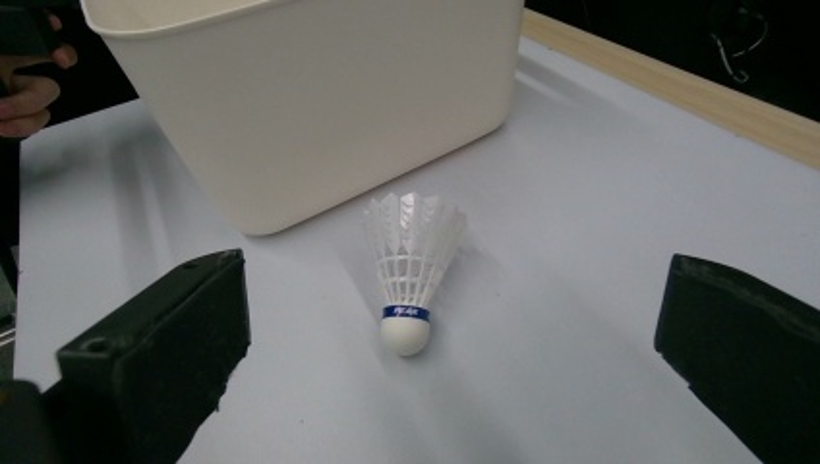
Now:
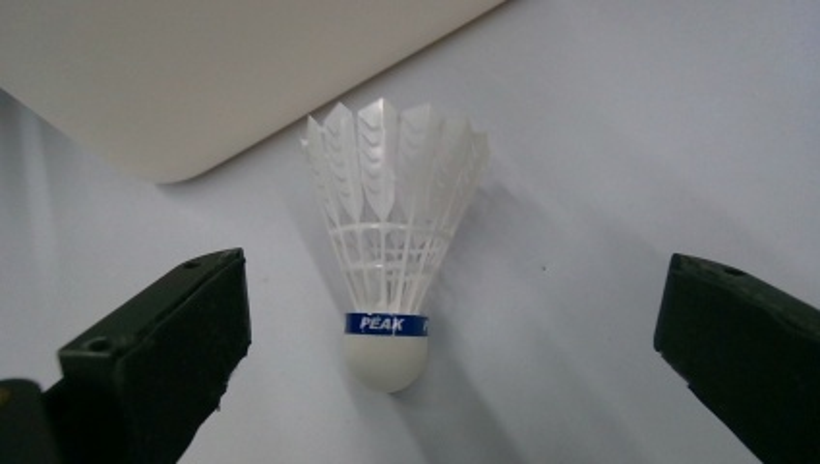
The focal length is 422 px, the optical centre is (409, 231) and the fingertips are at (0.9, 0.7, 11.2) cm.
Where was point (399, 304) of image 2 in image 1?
[416, 301]
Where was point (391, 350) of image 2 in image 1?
[410, 326]
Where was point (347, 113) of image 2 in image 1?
[395, 197]
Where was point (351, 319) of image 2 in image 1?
[387, 310]
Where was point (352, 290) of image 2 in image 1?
[388, 294]
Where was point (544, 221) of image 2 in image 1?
[499, 268]
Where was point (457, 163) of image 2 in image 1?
[450, 228]
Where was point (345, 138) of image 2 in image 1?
[392, 210]
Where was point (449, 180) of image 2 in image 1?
[446, 236]
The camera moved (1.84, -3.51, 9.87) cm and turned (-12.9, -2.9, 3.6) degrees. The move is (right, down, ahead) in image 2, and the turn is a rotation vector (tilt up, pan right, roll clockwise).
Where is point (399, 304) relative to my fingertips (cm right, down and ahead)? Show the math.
Match in image 1: (416, 301)
Lens distortion: small
Without the rotation = (416, 301) rotated by (12.9, 2.9, -3.6) degrees = (439, 204)
Parallax in y = 204 − 304 = -100 px
Pixels from centre = 204 − 231 = -27 px
Depth = (focal length × move down − pixels from centre × move ahead) ÷ parallax = (422 × (-3.51) − (-27) × 9.87) ÷ (-100) = (-1481.22 − (-266.49)) ÷ (-100) = -1214.73 ÷ (-100) = 12.1 cm
Right of the camera = (x − centre x) × depth ÷ focal length = (399 − 409) × 12.1 ÷ 422 = -0.3 cm
Down from the camera = (y − centre y) × depth ÷ focal length = (304 − 231) × 12.1 ÷ 422 = 2.1 cm
From the fingertips = (right, down, depth) − fingertips = (-0.3, 2.1, 12.1) − (0.9, 0.7, 11.2) = (-1.2, 1.4, 0.9) cm
Would closing now pinch that exact spot? maybe
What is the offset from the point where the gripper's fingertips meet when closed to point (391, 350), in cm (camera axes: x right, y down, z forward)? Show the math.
Match in image 1: (410, 326)
Lens distortion: small
Without the rotation = (410, 326) rotated by (12.9, 2.9, -3.6) degrees = (434, 229)
Parallax in y = 229 − 350 = -121 px
Pixels from centre = 229 − 231 = -2 px
Depth = (focal length × move down − pixels from centre × move ahead) ÷ parallax = (422 × (-3.51) − (-2) × 9.87) ÷ (-121) = (-1481.22 − (-19.74)) ÷ (-121) = -1461.48 ÷ (-121) = 12.1 cm
Right of the camera = (x − centre x) × depth ÷ focal length = (391 − 409) × 12.1 ÷ 422 = -0.5 cm
Down from the camera = (y − centre y) × depth ÷ focal length = (350 − 231) × 12.1 ÷ 422 = 3.4 cm
From the fingertips = (right, down, depth) − fingertips = (-0.5, 3.4, 12.1) − (0.9, 0.7, 11.2) = (-1.4, 2.7, 0.9) cm
Would closing now pinch that exact spot? no
